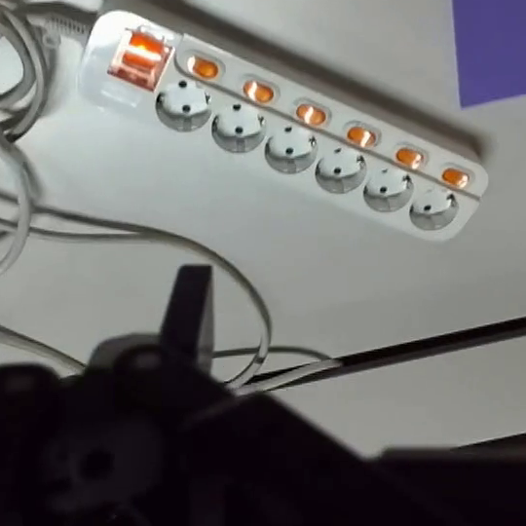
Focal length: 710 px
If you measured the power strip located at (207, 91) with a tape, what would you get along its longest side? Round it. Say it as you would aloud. thirty-one centimetres
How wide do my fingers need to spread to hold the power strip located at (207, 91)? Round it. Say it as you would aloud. eight centimetres
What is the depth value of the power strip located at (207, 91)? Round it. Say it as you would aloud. forty-nine centimetres
